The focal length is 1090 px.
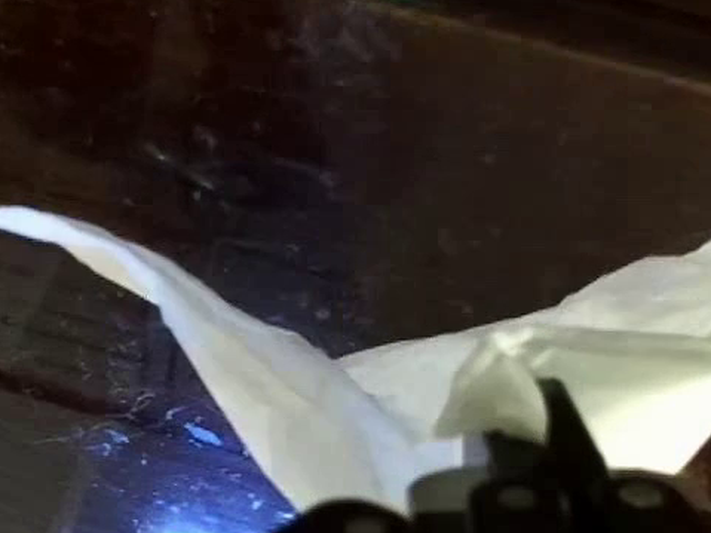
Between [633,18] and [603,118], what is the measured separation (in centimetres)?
2.6

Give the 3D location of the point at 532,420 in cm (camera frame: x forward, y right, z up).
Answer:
(15.1, 2.4, -2.2)

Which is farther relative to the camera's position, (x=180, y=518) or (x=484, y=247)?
(x=180, y=518)

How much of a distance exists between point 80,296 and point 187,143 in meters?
0.103

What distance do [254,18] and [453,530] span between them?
0.653 ft

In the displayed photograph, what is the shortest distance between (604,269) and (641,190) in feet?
0.112

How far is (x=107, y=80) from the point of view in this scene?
1.068 ft

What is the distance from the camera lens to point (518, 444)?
14.5 centimetres

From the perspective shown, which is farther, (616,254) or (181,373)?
(181,373)

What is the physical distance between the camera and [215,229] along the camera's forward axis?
0.365 metres

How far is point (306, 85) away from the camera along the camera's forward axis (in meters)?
0.310

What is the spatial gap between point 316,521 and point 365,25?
194 millimetres

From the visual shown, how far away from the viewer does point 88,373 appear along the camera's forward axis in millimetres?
453

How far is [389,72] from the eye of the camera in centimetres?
29.9

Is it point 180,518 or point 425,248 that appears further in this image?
point 180,518

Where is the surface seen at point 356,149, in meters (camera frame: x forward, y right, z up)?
(0.323, 0.000, 0.034)

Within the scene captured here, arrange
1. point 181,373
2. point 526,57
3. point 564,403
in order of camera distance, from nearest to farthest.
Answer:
point 564,403
point 526,57
point 181,373

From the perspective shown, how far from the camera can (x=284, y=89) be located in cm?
31.3

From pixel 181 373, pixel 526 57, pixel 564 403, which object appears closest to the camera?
pixel 564 403

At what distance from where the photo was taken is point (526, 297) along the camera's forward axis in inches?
13.96

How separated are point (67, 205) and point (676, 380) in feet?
0.855

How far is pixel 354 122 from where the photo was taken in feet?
1.036

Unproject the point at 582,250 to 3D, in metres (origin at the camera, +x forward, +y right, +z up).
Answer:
(0.333, 0.069, 0.005)
